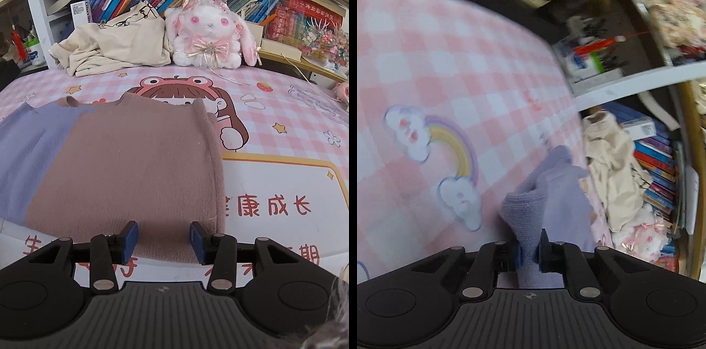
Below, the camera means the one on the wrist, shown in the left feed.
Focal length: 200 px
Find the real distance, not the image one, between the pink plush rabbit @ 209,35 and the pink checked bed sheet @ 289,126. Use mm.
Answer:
242
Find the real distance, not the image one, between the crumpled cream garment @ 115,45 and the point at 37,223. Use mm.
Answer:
424
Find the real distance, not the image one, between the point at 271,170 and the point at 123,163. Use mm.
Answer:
180
